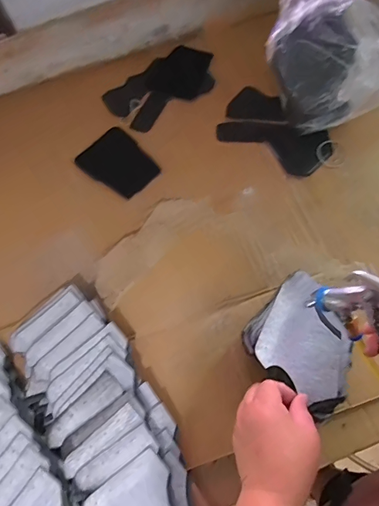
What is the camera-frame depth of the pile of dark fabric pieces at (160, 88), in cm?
74.2
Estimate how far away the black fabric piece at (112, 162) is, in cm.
68.4
